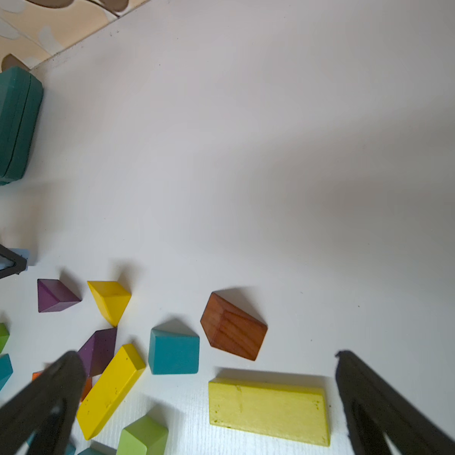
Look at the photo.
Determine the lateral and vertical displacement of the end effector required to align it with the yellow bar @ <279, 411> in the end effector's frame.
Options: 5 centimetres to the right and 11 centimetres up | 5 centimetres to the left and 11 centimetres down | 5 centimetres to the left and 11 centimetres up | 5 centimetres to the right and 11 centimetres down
5 centimetres to the right and 11 centimetres down
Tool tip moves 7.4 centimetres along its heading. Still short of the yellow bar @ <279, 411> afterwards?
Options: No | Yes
No
